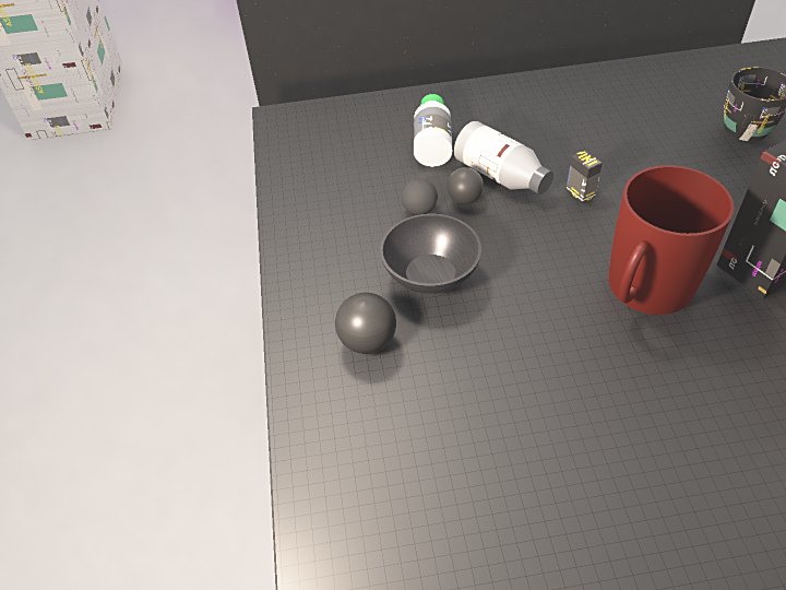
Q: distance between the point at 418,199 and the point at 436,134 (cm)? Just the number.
10.4
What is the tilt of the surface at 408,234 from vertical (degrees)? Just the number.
30
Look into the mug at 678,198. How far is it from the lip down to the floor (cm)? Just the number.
11.1
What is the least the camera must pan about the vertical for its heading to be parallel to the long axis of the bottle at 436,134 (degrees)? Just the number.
5
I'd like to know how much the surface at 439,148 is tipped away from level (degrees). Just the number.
90
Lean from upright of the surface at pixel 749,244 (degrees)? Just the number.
0
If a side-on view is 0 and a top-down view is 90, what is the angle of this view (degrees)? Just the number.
49
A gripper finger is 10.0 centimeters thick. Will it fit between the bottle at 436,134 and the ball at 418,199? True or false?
false
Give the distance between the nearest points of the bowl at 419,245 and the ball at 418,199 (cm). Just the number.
3.7
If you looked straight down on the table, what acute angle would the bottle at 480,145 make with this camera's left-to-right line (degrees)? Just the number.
45
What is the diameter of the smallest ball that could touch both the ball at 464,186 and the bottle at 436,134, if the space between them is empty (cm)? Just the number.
4.4
